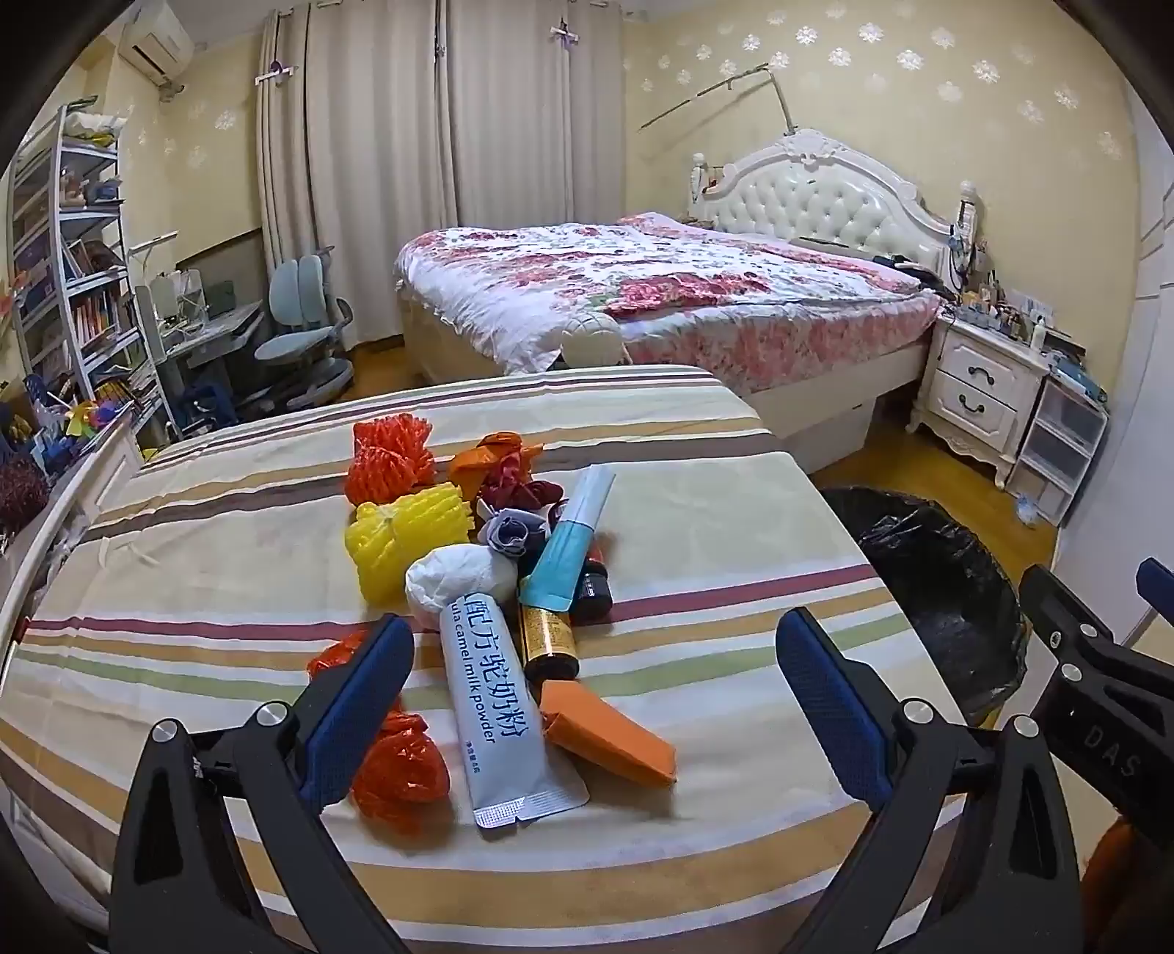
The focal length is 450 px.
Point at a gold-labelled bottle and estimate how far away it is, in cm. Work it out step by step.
Position in the image: (547, 635)
Edges: (523, 646), (575, 641)
Span in pixels = √((575 - 523)² + (646 - 641)²) = 52 px
Physical span ≈ 2.2 cm
Depth = focal length × physical span / span in pixels = 450 × 2.2 / 52 = 19.0 cm
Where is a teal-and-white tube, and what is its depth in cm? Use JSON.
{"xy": [572, 543], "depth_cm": 21.5}
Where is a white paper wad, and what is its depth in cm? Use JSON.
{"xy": [458, 580], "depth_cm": 18.3}
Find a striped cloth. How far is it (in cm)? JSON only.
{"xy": [220, 528], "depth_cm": 27.2}
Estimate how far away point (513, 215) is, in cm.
252.8
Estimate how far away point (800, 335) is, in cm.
91.7
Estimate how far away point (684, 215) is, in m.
2.71
